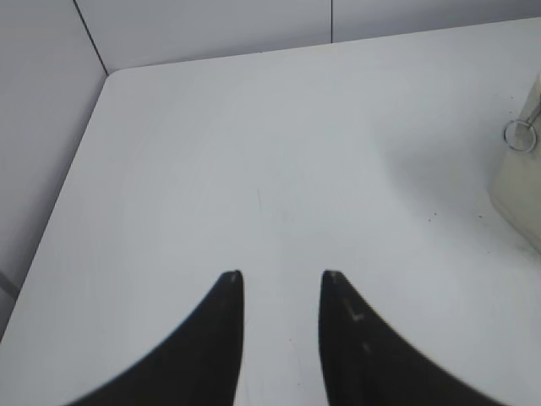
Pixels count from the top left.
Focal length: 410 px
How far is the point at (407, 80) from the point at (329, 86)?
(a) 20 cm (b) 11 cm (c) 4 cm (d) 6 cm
b
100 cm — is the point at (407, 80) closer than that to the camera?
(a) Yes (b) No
a
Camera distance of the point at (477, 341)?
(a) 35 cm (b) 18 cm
a
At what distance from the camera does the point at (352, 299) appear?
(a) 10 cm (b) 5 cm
a
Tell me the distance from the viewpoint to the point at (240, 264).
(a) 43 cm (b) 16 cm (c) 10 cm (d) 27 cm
a
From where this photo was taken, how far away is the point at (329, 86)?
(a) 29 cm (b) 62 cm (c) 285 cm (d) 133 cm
b
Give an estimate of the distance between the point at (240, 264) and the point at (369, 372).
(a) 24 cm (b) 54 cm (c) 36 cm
c
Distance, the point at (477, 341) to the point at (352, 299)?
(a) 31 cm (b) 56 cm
a
